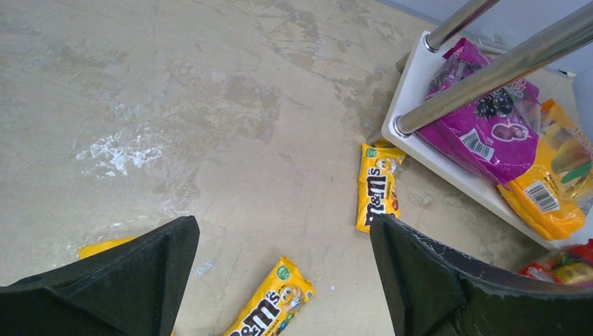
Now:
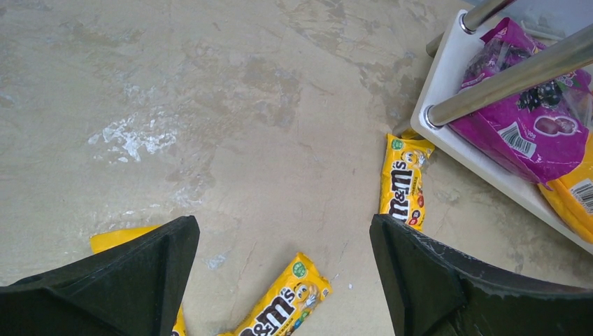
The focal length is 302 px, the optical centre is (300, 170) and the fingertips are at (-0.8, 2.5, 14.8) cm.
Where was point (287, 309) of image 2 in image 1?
[273, 311]
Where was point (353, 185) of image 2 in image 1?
[332, 192]
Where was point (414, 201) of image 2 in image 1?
[389, 205]
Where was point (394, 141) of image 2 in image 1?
[368, 150]
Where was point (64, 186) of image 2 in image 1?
[52, 201]
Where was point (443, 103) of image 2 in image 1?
[409, 113]
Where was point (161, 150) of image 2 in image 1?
[148, 163]
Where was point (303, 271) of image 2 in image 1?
[286, 274]
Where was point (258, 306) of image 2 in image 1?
[244, 310]
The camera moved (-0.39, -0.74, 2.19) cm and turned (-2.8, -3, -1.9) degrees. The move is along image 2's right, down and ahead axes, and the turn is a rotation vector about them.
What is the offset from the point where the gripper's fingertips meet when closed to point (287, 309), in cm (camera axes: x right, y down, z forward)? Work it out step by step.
In image 1: (273, 311)
Lens distortion: small
Without the rotation = (273, 311) rotated by (2.8, 3, 1.9) degrees = (285, 292)
Shift in y = 292 - 309 = -17 px
Pixels from centre = 292 - 170 = 122 px
Depth = (focal length · move down - pixels from centre · move ahead) / shift = (302 · (-0.74) - 122 · 2.19) / (-17) = (-223.48 - 267.18) / (-17) = -490.66 / (-17) = 28.9 cm
Right of the camera = (x - centre x) · depth / focal length = (287 - 300) · 28.9 / 302 = -1.2 cm
Down from the camera = (y - centre y) · depth / focal length = (309 - 170) · 28.9 / 302 = 13.3 cm
From the fingertips = (right, down, depth) - fingertips = (-1.2, 13.3, 28.9) - (-0.8, 2.5, 14.8) = (-0.4, 10.8, 14.1) cm
Between the fingers? no
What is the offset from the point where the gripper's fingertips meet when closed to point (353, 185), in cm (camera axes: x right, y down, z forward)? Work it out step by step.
In image 1: (332, 192)
Lens distortion: small
Without the rotation = (332, 192) rotated by (2.8, 3, 1.9) degrees = (347, 179)
Shift in x = 347 - 353 = -6 px, too small to triangulate
Estimated depth ≈ 37.4 cm
Right of the camera = (x - centre x) · depth / focal length = (353 - 300) · 37.4 / 302 = 6.6 cm
Down from the camera = (y - centre y) · depth / focal length = (185 - 170) · 37.4 / 302 = 1.9 cm
From the fingertips = (right, down, depth) - fingertips = (6.6, 1.9, 37.4) - (-0.8, 2.5, 14.8) = (7.4, -0.6, 22.6) cm
Between the fingers? no
